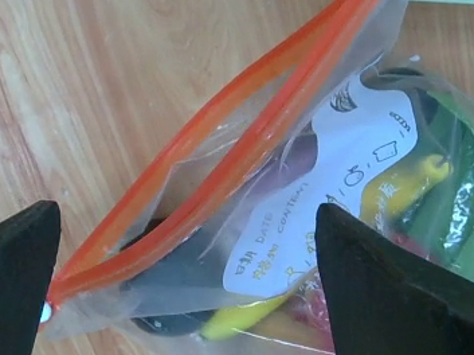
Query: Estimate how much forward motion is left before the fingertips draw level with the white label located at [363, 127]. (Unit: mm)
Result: Around 59 millimetres forward.
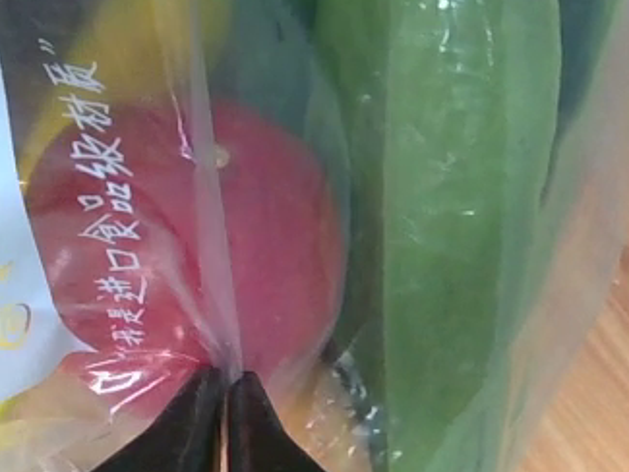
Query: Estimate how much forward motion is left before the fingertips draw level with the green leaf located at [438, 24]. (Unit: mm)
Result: Around 56 millimetres forward.
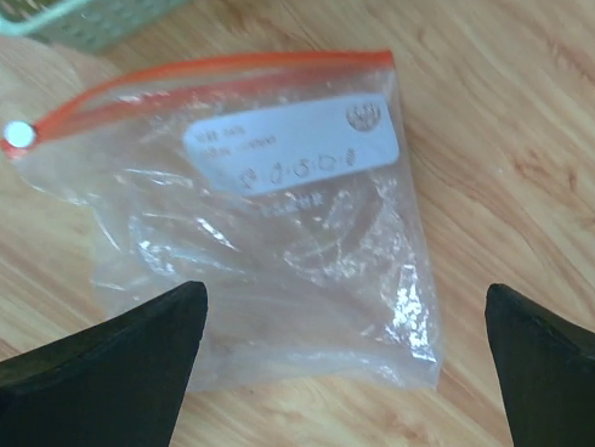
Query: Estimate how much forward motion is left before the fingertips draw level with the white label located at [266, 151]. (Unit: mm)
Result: Around 150 millimetres forward.
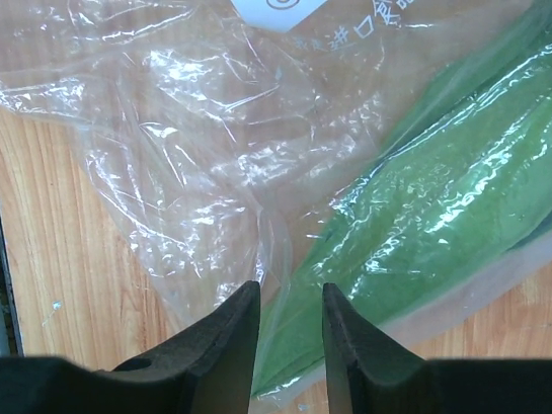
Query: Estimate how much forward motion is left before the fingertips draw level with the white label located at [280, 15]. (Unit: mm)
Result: Around 128 millimetres forward.
